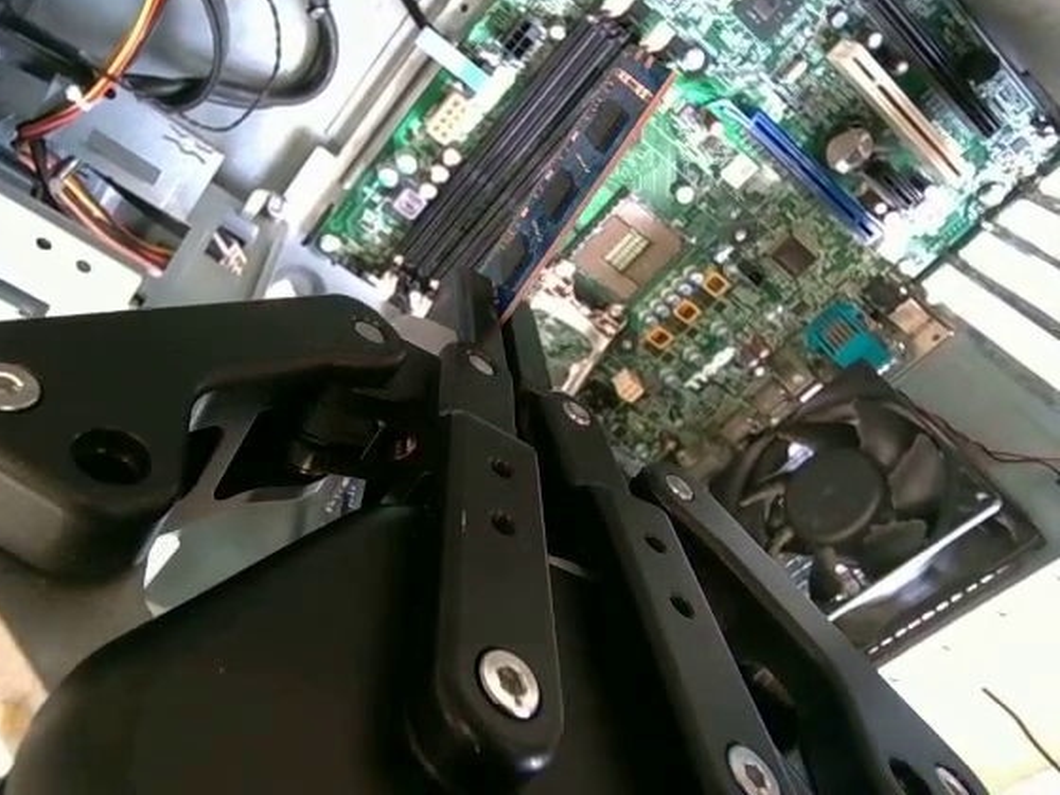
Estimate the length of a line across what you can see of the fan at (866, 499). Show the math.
Physical size ≈ 10.3 cm
Endpoints: (790, 416), (966, 608)
Size in the image = √((966 − 790)² + (608 − 416)²) = 260 px
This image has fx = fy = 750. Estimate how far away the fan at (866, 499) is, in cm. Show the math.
Distance = focal length × physical size ÷ size in the image = 750 × 10.3 ÷ 260 = 29.7 cm
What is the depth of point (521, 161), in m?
0.32
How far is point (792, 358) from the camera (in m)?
0.38
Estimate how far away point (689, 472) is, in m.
0.39
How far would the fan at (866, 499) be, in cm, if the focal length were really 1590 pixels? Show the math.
Distance = focal length × physical size ÷ size in the image = 1590 × 10.3 ÷ 260 = 63.0 cm
